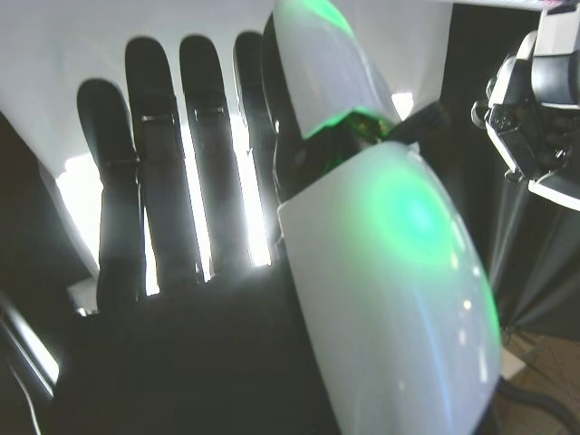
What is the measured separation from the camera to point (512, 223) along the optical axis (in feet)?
1.818

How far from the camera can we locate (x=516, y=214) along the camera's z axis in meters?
0.543

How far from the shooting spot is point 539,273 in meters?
0.605
